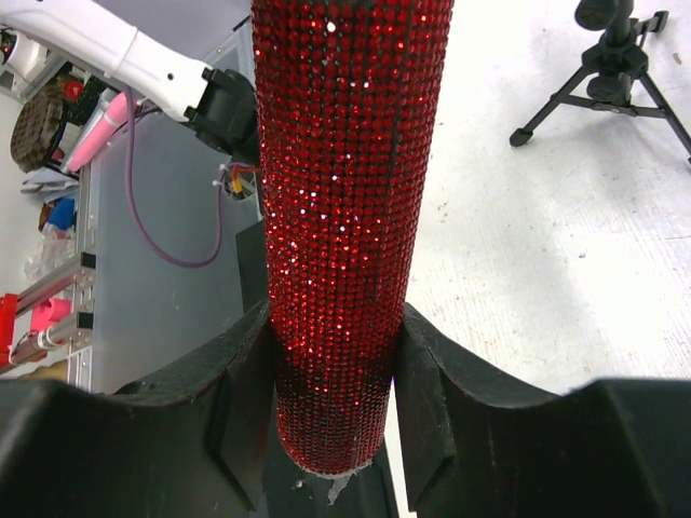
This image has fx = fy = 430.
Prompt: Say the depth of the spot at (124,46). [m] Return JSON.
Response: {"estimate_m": 0.42}

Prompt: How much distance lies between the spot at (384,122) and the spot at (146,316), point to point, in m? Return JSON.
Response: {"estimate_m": 0.69}

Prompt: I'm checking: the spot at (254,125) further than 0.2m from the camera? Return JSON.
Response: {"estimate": true}

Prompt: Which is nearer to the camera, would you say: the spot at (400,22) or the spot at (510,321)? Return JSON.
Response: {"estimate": "spot at (400,22)"}

